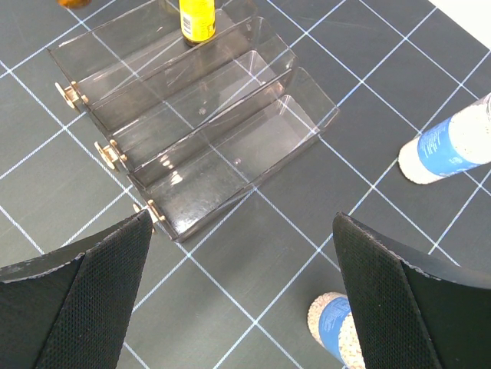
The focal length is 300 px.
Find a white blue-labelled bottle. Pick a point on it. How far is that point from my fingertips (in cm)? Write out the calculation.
Where the fingertips would meet: at (241, 220), depth ≈ 14.9 cm
White blue-labelled bottle: at (456, 146), depth ≈ 29.8 cm
Ahead = object depth - fingertip depth = 29.8 - 14.9 = 14.9 cm
Right of the fingertips ≈ 21.3 cm
Down from the fingertips ≈ -5.6 cm
Straight-line distance = √(ahead² + right² + down²) = √(14.9² + 21.3² + (-5.6)²) = 26.6 cm
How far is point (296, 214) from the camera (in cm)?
36.0
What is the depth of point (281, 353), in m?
0.32
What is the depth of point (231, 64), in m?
0.40
